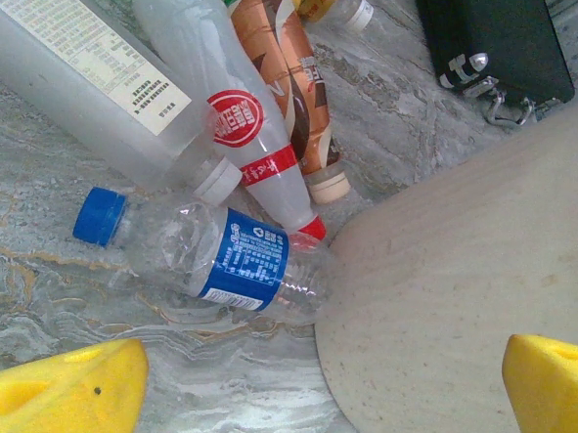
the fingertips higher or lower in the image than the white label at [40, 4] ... lower
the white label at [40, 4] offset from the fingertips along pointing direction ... 142 mm
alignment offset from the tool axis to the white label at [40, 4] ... 139 mm to the left, then 84 mm up
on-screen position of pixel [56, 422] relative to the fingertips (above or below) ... below
